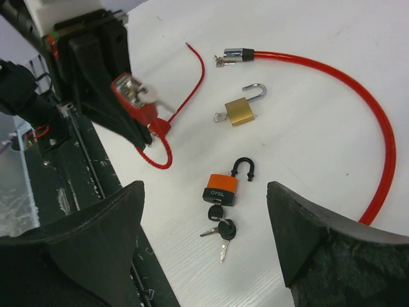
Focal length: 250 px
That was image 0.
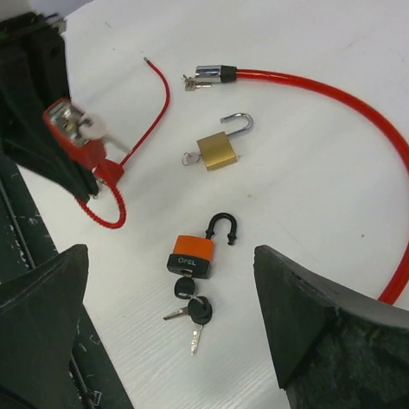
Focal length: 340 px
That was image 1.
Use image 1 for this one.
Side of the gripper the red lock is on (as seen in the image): left
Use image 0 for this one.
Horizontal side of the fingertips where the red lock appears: left
